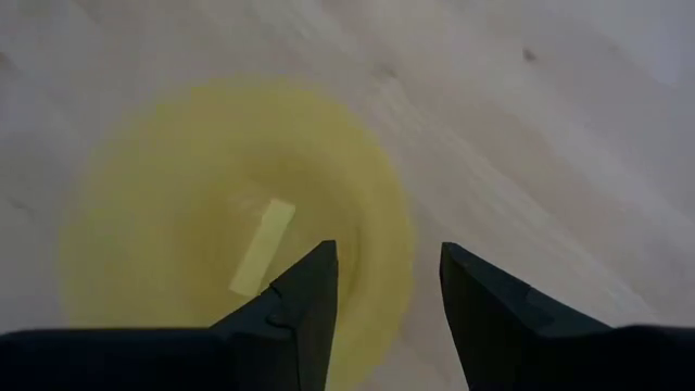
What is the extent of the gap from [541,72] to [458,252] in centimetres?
12.7

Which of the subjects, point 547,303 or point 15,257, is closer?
point 547,303

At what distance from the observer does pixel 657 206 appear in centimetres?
16.2

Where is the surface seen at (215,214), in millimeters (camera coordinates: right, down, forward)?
(-63, 8, 165)

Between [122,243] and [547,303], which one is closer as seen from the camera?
[547,303]

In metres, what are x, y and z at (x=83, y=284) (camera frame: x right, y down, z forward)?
(-0.126, 0.041, 0.165)

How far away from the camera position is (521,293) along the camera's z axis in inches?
2.79

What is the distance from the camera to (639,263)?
0.16 metres

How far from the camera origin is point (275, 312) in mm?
64

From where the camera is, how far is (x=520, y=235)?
162mm

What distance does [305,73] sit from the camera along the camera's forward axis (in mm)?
176

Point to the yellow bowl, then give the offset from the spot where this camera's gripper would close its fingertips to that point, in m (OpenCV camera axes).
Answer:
(234,222), offset (-0.064, -0.007, 0.054)

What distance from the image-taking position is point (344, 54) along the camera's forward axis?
0.18 metres

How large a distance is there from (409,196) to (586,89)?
0.10 m

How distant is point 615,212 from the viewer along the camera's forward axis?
162 mm

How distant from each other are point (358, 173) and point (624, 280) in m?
0.13

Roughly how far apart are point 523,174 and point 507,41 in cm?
6.7
